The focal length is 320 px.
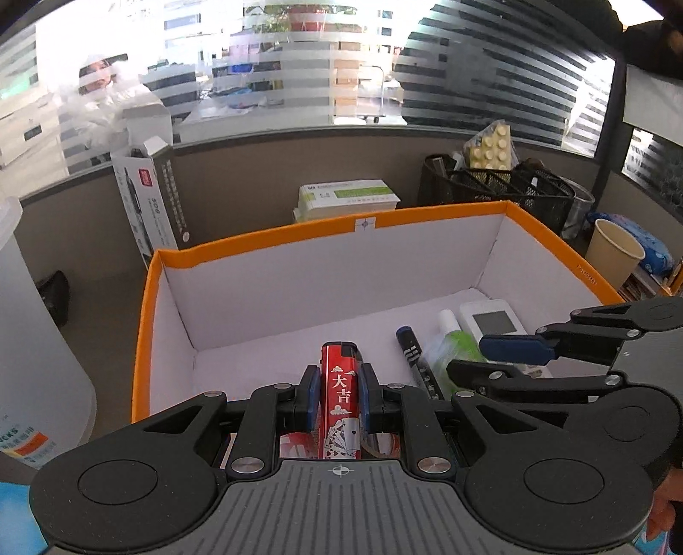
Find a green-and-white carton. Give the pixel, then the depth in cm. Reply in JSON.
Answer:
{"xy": [348, 197], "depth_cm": 31.4}

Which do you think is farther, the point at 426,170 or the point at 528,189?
the point at 528,189

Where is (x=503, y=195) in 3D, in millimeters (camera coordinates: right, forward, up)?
(152, 266, 95)

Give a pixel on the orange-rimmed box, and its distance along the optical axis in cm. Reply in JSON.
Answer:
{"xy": [265, 233], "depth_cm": 19.4}

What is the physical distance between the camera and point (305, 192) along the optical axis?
31.9 centimetres

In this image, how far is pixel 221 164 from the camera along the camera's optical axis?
28.8 centimetres

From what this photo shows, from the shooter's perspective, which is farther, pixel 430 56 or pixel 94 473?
pixel 430 56

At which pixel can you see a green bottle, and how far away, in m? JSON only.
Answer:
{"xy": [455, 348], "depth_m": 0.233}

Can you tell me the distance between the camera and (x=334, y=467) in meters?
0.060

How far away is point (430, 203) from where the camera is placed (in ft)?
1.044

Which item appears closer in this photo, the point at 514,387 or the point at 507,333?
the point at 514,387

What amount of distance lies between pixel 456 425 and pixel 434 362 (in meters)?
0.153

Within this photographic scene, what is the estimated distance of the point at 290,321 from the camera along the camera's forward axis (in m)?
0.254

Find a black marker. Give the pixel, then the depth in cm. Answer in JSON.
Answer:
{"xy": [413, 357], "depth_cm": 24.5}

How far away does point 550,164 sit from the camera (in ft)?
1.275

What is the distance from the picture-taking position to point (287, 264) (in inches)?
8.41

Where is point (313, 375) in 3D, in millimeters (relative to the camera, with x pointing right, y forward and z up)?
(-11, 120, -31)

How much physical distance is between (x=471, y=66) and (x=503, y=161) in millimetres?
130

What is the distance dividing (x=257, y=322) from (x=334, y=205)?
0.448ft

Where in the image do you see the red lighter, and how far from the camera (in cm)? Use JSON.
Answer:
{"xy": [340, 393], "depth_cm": 13.3}

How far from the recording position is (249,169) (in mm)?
300

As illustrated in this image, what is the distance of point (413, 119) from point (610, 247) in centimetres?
26.7
